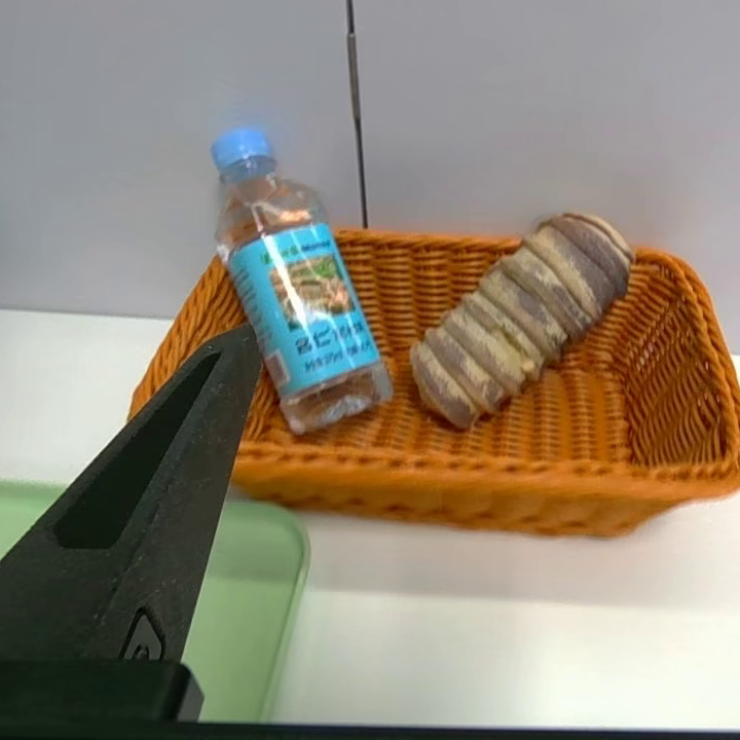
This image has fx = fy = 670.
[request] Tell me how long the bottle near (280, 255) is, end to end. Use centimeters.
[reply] 17.3cm
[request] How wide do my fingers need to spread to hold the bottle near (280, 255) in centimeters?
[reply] 5.9cm
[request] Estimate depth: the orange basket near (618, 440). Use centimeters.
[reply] 40.1cm
